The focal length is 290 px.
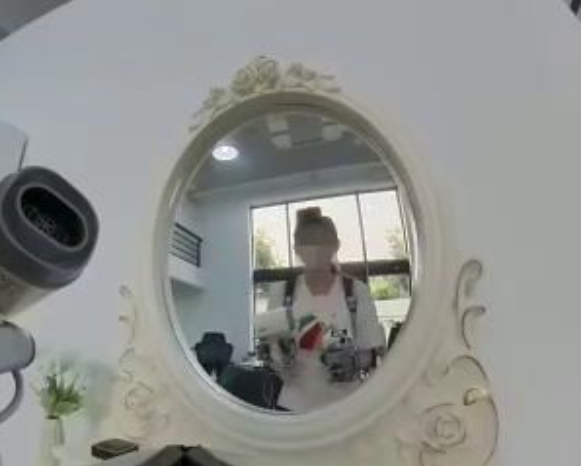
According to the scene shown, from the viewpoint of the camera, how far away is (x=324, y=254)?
1.677 feet

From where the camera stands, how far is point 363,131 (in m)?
0.552

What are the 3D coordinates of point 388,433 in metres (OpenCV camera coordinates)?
(0.157, 0.267, 0.367)

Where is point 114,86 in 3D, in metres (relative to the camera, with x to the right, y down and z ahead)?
(-0.496, -0.481, 0.785)

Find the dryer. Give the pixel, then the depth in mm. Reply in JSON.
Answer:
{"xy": [16, 246], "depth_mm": 100}

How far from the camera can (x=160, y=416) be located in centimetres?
41.6

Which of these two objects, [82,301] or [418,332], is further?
[82,301]

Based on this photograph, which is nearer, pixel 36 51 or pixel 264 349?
pixel 264 349

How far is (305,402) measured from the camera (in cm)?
42.8

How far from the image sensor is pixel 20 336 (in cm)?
10.8

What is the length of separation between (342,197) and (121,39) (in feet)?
3.187

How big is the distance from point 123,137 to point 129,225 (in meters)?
0.270

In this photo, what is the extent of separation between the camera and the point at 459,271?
16.75 inches

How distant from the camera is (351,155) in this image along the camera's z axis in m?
0.557

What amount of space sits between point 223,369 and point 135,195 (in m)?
0.423

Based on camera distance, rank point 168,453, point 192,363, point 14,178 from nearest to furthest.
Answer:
1. point 168,453
2. point 14,178
3. point 192,363

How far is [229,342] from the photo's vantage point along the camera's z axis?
1.594ft

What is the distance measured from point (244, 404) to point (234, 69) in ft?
2.284
